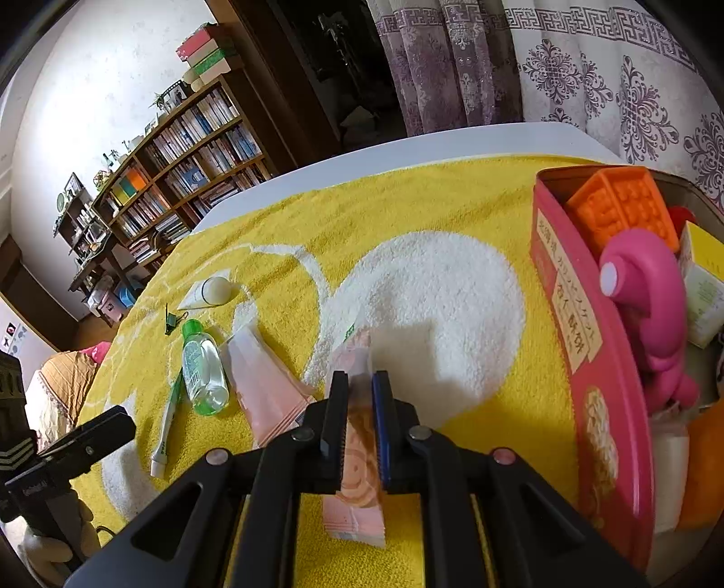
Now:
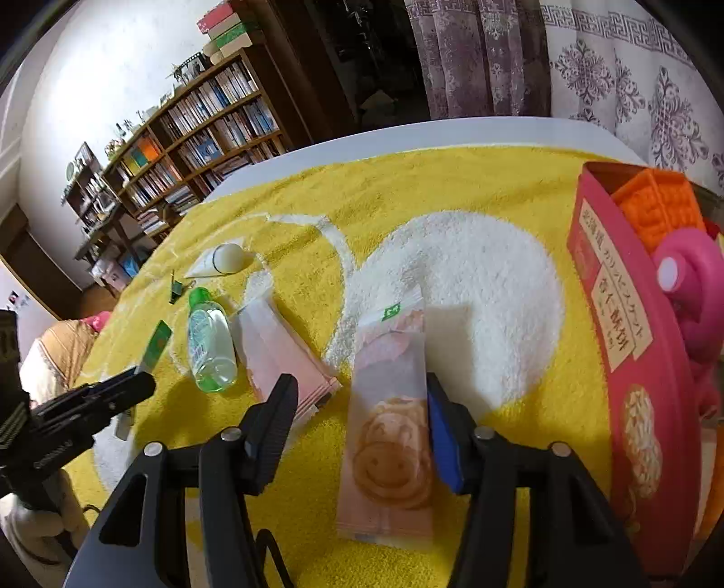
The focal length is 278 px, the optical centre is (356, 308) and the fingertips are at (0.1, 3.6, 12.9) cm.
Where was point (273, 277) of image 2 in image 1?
[258, 307]
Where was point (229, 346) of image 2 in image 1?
[220, 373]
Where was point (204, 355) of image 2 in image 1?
[199, 382]
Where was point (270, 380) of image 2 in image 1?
[257, 401]
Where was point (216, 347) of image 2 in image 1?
[209, 374]
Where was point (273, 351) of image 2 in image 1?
[258, 375]
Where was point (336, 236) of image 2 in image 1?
[312, 265]
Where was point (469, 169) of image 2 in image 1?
[436, 188]
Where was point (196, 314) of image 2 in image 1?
[189, 345]
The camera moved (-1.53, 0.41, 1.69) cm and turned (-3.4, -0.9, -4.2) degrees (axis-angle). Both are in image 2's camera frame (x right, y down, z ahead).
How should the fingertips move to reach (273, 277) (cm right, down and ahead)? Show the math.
In image 1: (258, 307)
Lens distortion: small
Corrected for the turn = (258, 307) rotated by (3.4, 0.9, 4.2) degrees = (264, 284)
Parallax in x = 264 - 273 = -9 px, too small to triangulate
Estimated depth ≈ 21.5 cm
Right of the camera ≈ -6.6 cm
Down from the camera ≈ -2.5 cm
From the fingertips = (right, down, depth) - fingertips = (-6.6, -2.5, 21.5) - (0.1, 3.6, 12.9) = (-6.7, -6.1, 8.6) cm
Between the fingers? no
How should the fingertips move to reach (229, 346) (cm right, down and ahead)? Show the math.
In image 1: (220, 373)
Lens distortion: too large to triangulate
Estimated depth ≈ 16.3 cm
Right of the camera ≈ -8.1 cm
Down from the camera ≈ 2.4 cm
From the fingertips = (right, down, depth) - fingertips = (-8.1, 2.4, 16.3) - (0.1, 3.6, 12.9) = (-8.2, -1.2, 3.4) cm
Between the fingers? no
